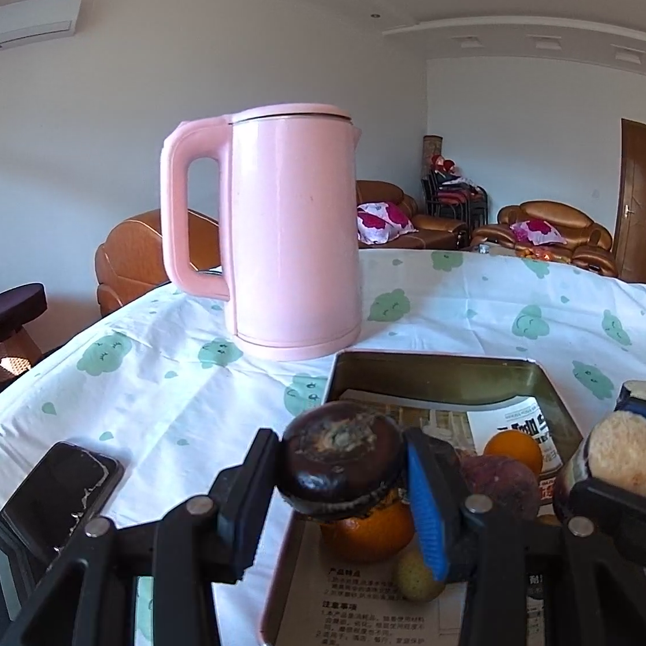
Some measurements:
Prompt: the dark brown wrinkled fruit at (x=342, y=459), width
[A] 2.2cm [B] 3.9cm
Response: B

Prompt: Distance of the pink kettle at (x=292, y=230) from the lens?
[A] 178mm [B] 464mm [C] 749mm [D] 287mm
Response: D

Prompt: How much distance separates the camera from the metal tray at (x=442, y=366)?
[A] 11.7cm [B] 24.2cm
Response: B

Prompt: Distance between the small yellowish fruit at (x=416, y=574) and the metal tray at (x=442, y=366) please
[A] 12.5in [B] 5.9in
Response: B

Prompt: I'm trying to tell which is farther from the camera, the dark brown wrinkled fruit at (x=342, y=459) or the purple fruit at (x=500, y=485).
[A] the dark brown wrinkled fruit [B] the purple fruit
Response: B

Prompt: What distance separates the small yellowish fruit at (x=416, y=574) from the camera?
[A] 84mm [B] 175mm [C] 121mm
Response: C

